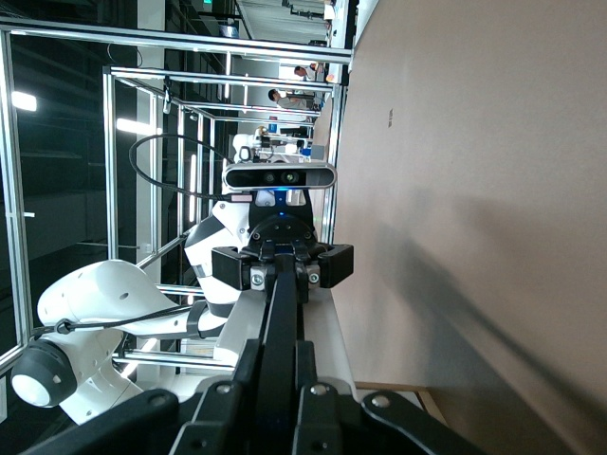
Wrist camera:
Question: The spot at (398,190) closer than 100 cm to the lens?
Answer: yes

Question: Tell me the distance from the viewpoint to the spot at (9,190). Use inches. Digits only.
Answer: 58.2

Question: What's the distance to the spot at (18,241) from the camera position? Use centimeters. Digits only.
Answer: 146.2

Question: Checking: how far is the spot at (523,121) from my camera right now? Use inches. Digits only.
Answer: 9.8

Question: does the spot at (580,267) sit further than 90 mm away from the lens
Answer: yes

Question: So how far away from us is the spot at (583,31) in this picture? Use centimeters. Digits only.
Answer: 20.0

